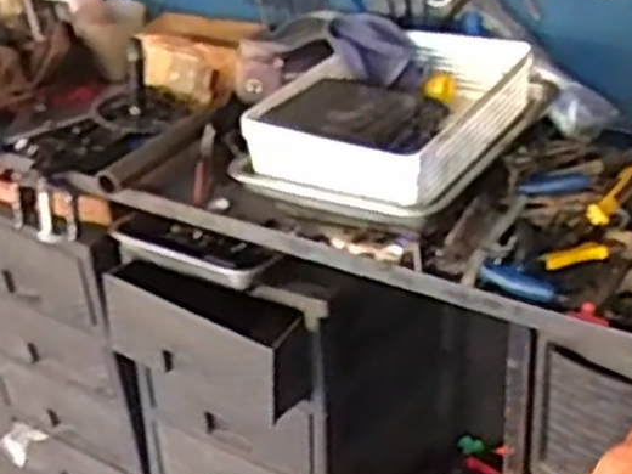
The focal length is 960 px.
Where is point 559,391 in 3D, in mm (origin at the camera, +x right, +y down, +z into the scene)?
(275, 175, 1062)

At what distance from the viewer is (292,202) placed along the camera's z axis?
3.845 feet

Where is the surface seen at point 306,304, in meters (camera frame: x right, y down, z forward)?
(-0.011, 0.087, 1.240)

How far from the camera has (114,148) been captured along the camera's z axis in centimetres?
136.2

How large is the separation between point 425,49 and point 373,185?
12.24 inches

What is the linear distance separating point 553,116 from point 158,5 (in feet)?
2.426

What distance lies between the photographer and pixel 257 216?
1.248 metres

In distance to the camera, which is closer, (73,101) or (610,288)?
(610,288)

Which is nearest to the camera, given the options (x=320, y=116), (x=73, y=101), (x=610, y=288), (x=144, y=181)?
(x=610, y=288)

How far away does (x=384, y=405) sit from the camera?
1663 millimetres

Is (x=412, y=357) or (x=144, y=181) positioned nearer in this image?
(x=144, y=181)

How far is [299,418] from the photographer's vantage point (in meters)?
1.312

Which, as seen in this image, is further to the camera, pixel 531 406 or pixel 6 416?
pixel 6 416

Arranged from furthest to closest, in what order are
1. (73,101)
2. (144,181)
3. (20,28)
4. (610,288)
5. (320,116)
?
(20,28) → (73,101) → (144,181) → (320,116) → (610,288)

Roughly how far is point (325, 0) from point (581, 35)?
0.405 meters

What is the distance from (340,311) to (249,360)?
0.330 meters

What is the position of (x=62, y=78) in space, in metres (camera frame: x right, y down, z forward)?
(-0.404, -0.252, 1.595)

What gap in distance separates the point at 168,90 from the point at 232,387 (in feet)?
1.585

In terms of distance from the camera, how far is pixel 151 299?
129.5cm

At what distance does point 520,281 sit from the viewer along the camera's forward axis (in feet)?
3.362

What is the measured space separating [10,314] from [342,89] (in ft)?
2.434

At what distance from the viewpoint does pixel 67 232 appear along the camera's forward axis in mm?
1372

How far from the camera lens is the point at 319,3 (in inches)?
58.55
